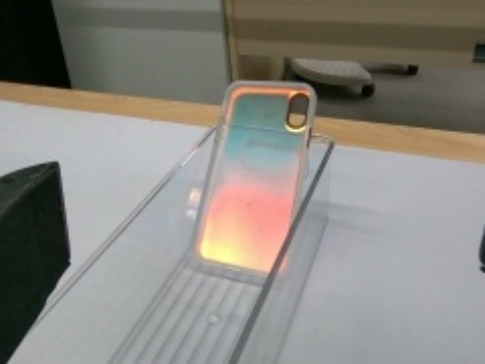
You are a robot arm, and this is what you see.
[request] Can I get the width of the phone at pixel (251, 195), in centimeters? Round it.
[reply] Approximately 7 cm.
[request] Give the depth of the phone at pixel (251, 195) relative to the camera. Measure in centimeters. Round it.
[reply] Approximately 32 cm.
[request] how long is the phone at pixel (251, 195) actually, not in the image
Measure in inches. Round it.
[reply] Approximately 6 in.
